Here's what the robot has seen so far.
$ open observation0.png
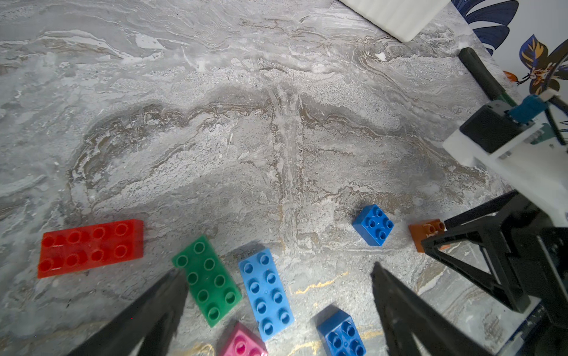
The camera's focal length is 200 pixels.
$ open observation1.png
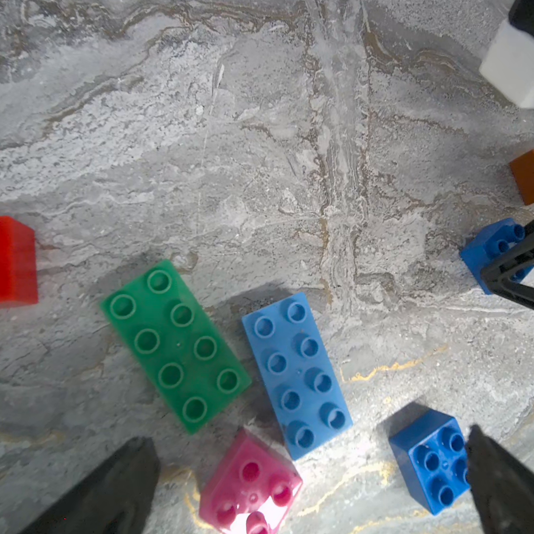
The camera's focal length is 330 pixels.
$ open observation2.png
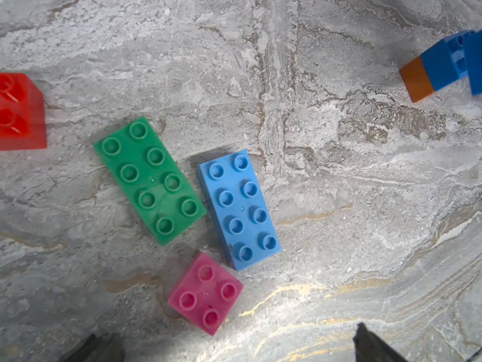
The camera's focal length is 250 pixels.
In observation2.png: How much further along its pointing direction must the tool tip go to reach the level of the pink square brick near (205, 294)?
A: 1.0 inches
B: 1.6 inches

B

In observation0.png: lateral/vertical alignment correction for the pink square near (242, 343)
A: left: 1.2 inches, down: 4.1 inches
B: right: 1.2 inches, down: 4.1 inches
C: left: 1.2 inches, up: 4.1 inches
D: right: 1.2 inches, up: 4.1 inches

A

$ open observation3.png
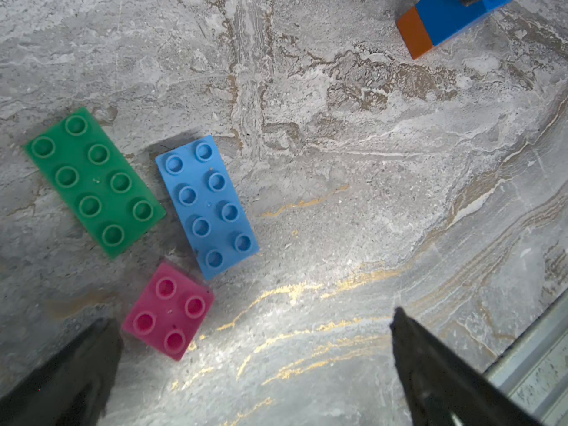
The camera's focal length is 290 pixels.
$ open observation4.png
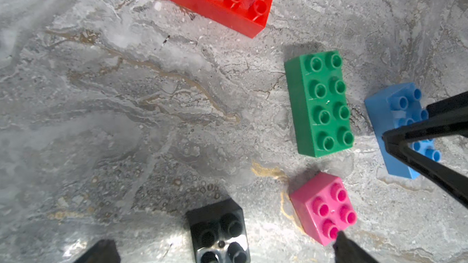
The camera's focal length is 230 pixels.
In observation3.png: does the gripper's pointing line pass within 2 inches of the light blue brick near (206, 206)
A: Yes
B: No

A

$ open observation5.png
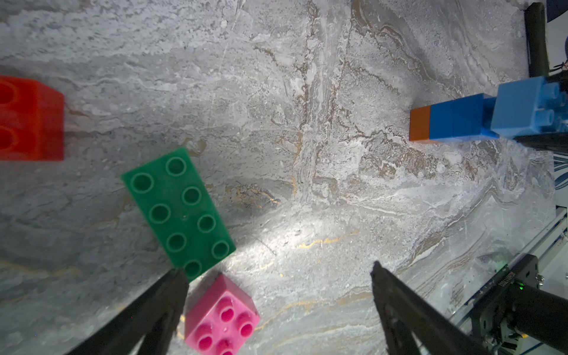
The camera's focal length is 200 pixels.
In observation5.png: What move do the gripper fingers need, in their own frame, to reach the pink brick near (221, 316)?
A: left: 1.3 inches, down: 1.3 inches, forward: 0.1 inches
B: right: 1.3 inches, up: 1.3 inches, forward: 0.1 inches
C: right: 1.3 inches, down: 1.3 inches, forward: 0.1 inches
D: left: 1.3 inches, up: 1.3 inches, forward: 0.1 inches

A

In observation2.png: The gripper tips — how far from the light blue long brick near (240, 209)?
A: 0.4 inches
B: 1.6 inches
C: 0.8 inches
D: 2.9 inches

D

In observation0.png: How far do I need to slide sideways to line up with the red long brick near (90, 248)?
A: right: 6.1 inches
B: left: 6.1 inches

B

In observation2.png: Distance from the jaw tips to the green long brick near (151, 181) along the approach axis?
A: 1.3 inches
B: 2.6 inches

B

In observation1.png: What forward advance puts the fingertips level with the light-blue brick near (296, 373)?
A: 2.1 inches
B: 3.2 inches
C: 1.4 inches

A

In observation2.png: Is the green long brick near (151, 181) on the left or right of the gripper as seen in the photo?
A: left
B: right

A

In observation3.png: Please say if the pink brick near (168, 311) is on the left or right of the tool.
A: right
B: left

B

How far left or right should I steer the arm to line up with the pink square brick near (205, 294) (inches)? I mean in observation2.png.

Left: 0.8 inches.

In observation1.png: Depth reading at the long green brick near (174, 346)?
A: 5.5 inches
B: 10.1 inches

A

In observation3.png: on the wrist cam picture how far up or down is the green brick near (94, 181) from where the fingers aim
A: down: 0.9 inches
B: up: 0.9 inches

B

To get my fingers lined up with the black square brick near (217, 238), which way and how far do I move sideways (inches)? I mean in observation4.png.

Left: 0.2 inches.

